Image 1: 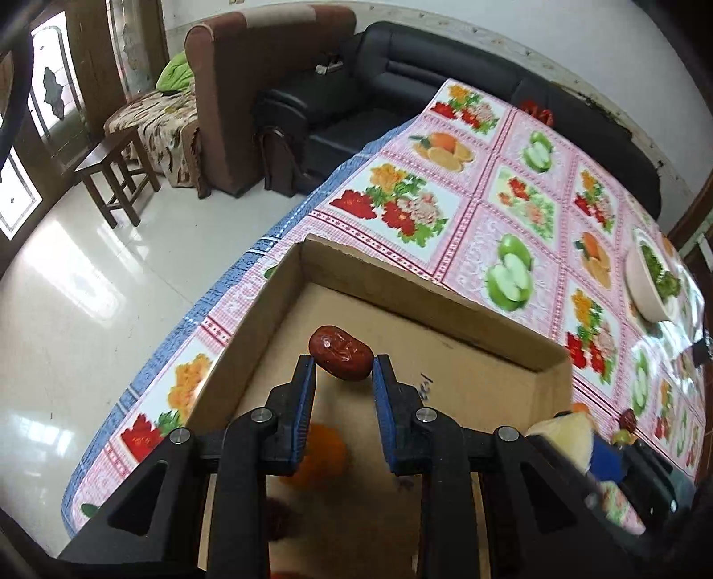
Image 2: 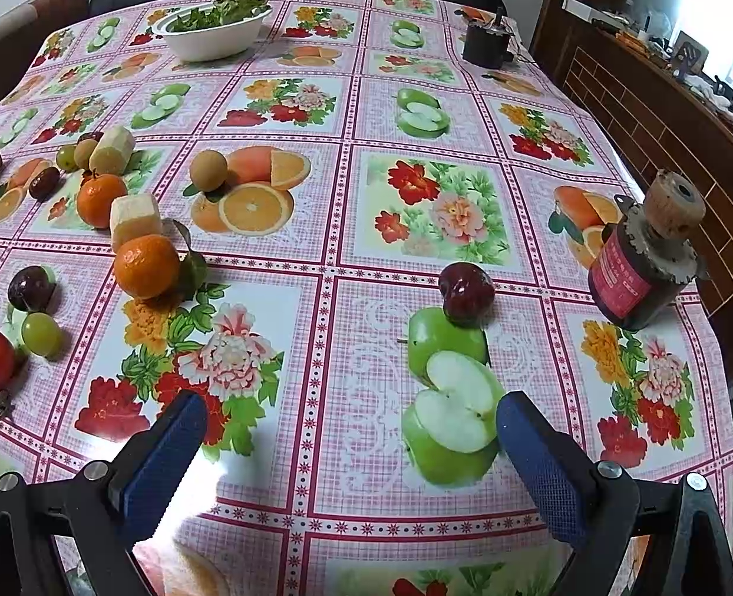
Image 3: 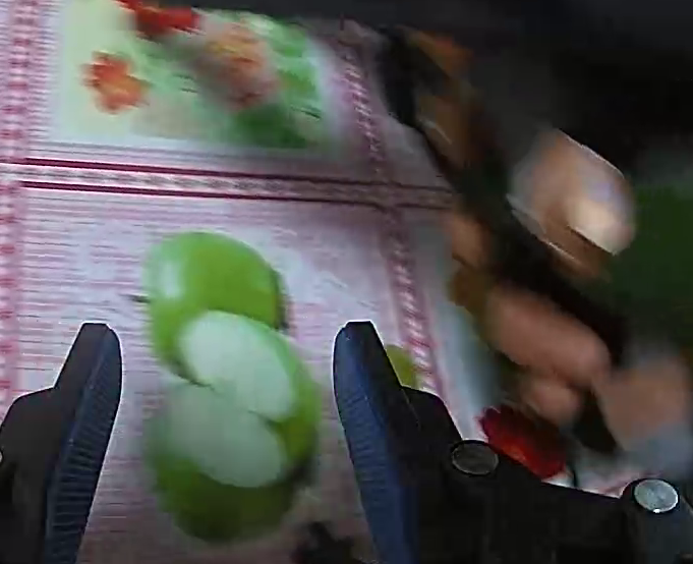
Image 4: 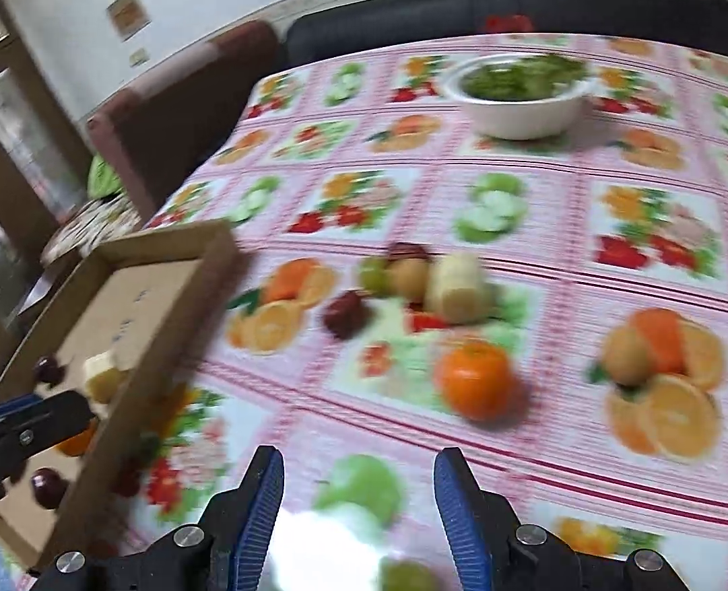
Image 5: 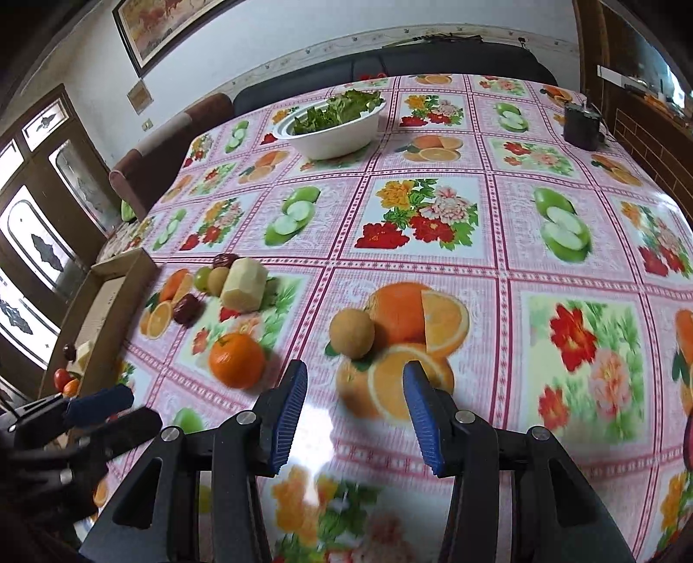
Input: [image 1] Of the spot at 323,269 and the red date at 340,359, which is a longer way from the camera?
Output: The spot at 323,269 is further.
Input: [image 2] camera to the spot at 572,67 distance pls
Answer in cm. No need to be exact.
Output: I'd say 95 cm.
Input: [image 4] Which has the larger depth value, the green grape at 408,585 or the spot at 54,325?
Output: That's the spot at 54,325.
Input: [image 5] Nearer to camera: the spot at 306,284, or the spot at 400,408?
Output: Pretty sure it's the spot at 400,408.
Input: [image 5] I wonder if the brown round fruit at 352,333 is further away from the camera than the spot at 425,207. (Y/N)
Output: N
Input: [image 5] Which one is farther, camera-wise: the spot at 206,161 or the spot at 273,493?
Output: The spot at 206,161, by depth.
